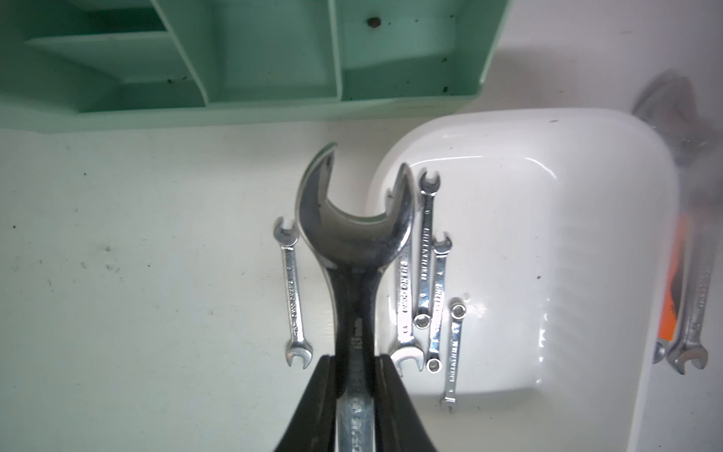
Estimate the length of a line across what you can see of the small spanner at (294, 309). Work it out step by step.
True size ≈ 10.8 cm
Endpoints: (286, 227), (299, 357)
Size in pixels = √((299 − 286)² + (357 − 227)²) = 131 px
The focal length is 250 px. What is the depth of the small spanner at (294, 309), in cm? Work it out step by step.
Depth = focal length × true size ÷ size in pixels = 250 × 10.8 ÷ 131 = 20.6 cm
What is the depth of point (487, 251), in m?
0.20
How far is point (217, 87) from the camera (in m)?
0.16
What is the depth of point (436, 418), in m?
0.23
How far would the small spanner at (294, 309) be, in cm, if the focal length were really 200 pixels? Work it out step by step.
Depth = focal length × true size ÷ size in pixels = 200 × 10.8 ÷ 131 = 16.5 cm
